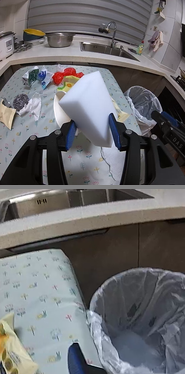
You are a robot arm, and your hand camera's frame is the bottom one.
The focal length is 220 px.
Kindly provide the distance between the sink at (64, 198) and the yellow snack wrapper at (8, 366). (in centimetres)
92cm.
the depth at the sink at (64, 198)? (in centimetres)
100cm.
Give an estimate of the distance between pixel (44, 205) and pixel (167, 340). (in centimetres)
81cm.
